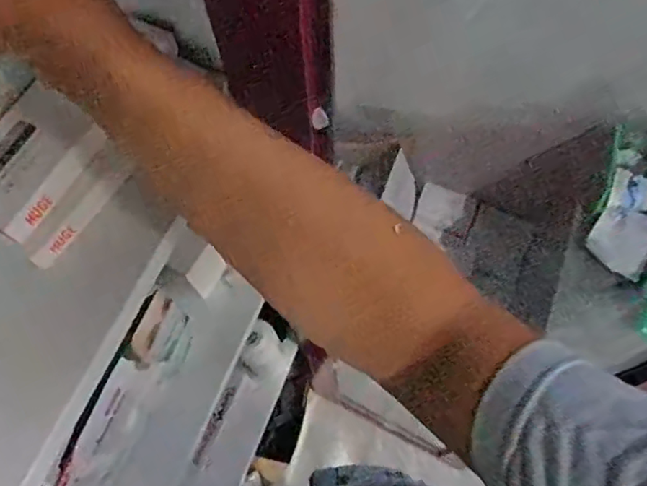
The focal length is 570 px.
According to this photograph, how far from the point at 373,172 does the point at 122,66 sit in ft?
3.867

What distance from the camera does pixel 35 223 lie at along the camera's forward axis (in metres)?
0.363

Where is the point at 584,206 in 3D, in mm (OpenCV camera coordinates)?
(472, -68, 1028)

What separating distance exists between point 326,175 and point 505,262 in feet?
3.449

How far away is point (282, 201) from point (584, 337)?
3.318ft

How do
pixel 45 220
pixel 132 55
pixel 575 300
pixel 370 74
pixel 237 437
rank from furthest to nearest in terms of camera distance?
pixel 370 74 > pixel 575 300 > pixel 237 437 > pixel 45 220 > pixel 132 55

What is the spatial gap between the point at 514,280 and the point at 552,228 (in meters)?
0.205

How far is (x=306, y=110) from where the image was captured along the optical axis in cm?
34.0

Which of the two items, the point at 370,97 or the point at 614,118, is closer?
the point at 614,118

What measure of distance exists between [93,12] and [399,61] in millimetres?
1163

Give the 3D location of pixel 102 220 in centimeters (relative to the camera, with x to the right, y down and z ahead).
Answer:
(-16.7, -1.7, 42.4)

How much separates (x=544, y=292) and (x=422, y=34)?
63.2cm

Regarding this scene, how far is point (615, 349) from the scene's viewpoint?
3.621 ft

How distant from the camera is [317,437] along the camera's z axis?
152.9 cm

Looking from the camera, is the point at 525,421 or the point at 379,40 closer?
the point at 525,421

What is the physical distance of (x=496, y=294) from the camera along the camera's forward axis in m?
1.342

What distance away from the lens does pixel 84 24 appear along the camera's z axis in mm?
281

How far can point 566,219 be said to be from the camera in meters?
1.061

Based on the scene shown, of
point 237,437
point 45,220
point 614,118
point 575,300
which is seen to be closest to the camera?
point 45,220

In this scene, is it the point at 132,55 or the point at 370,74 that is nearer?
the point at 132,55

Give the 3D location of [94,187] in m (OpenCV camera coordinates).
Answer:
(-0.155, -0.038, 0.378)

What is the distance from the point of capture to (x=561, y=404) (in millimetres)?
291

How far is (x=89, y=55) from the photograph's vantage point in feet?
0.930
